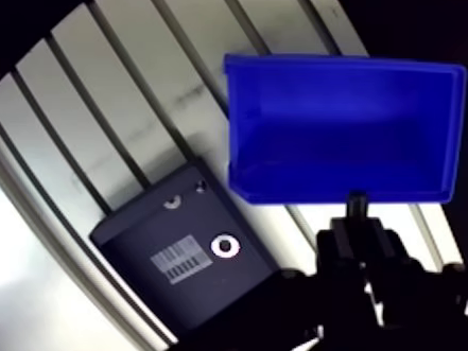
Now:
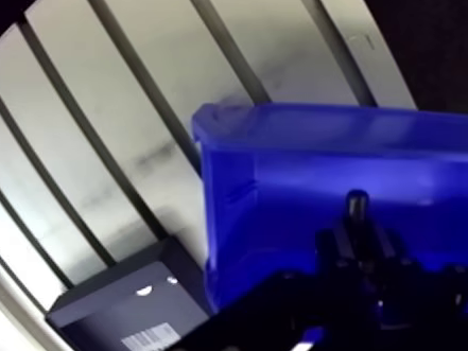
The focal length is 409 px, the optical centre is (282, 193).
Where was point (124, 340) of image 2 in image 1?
[153, 258]
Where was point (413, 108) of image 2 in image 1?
[366, 55]
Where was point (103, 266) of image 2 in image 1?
[140, 189]
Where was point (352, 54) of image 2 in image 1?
[324, 21]
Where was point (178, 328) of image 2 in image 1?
[201, 239]
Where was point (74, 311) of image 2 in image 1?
[117, 224]
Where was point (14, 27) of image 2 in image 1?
[82, 5]
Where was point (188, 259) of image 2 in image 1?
[210, 176]
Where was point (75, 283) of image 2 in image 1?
[114, 209]
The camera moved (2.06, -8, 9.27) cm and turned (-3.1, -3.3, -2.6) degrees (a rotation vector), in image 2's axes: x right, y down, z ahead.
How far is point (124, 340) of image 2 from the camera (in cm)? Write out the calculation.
Same point in image 1: (153, 258)
Lens distortion: too large to triangulate
Estimated depth ≈ 29.0 cm
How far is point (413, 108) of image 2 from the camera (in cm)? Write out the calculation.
Same point in image 1: (366, 55)
Lens distortion: too large to triangulate
Estimated depth ≈ 21.6 cm
